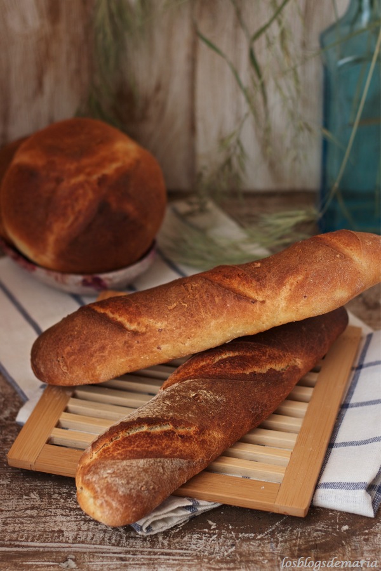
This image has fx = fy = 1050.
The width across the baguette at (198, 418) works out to 7 centimeters.
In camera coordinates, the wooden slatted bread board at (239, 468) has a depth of 86 centimeters.
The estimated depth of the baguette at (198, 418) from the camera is 85 centimeters.
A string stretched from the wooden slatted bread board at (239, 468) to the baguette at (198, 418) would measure 5 centimeters.
